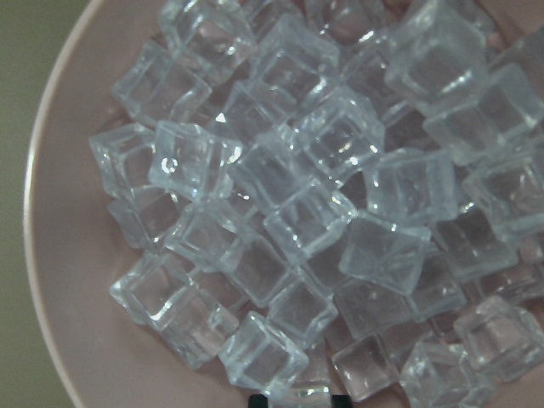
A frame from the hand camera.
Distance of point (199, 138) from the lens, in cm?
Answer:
about 14.7 centimetres
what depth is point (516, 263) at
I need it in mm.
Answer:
about 136 millimetres
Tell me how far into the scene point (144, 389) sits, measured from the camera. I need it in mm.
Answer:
about 144 millimetres
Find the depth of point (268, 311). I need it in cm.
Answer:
about 15.9 centimetres
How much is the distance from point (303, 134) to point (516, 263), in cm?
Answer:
about 8.6 centimetres
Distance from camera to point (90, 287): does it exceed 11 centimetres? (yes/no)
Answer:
yes
